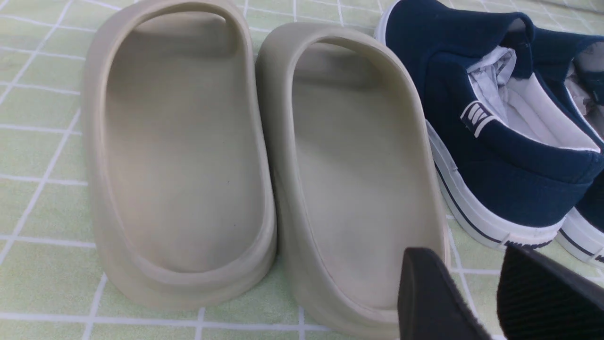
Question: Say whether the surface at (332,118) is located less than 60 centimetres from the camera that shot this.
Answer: yes

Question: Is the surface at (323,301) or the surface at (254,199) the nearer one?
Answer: That's the surface at (323,301).

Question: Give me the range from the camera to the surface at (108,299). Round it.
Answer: Its depth is about 20 centimetres.

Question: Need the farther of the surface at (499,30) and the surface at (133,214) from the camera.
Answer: It's the surface at (499,30).

